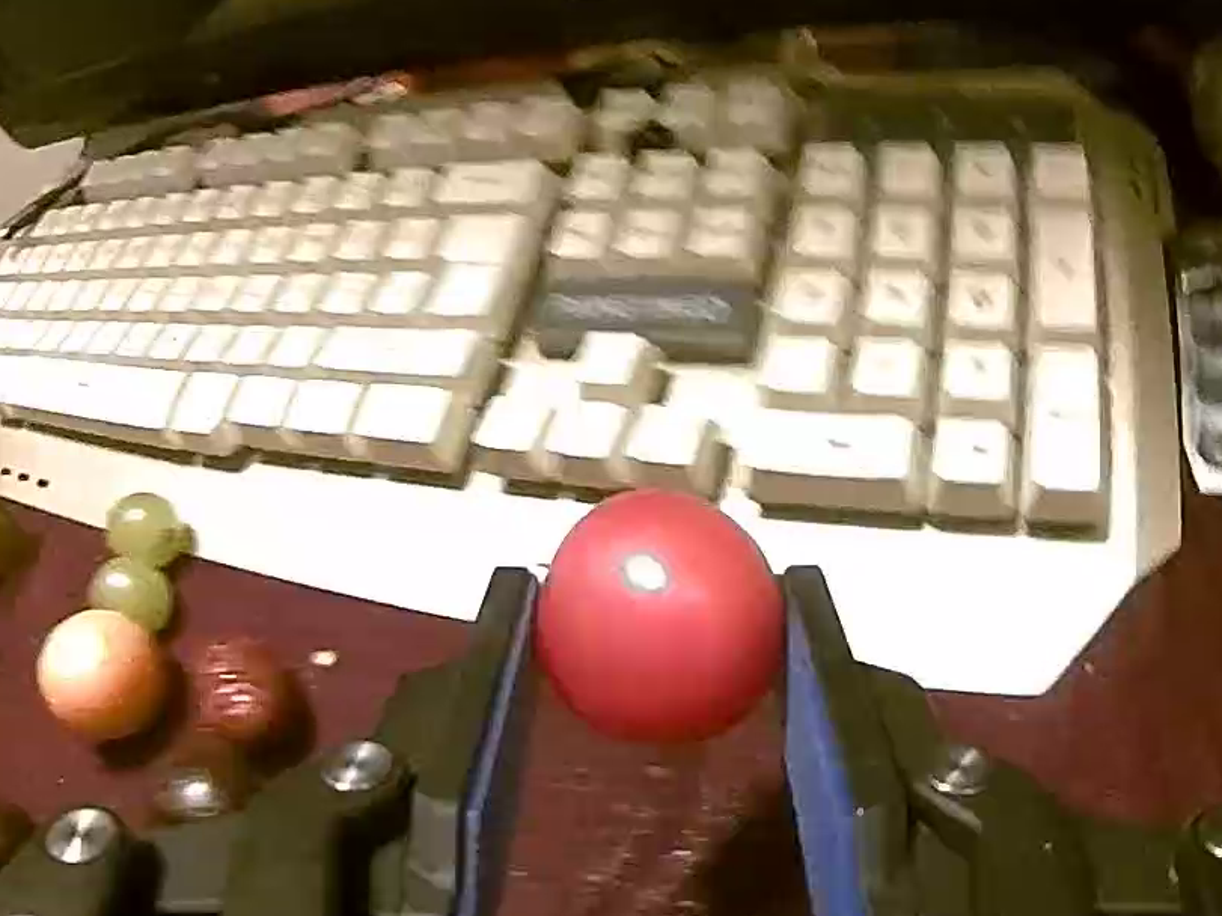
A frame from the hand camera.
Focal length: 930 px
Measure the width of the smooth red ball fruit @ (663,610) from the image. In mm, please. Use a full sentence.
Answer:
The width of the smooth red ball fruit @ (663,610) is 30mm.
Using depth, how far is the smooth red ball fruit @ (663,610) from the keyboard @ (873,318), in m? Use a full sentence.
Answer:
Between the smooth red ball fruit @ (663,610) and the keyboard @ (873,318), the distance is 0.110m.
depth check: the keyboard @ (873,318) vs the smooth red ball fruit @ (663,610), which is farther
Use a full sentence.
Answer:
Ranking the keyboard @ (873,318) and the smooth red ball fruit @ (663,610) by depth, the farther comes out as the keyboard.
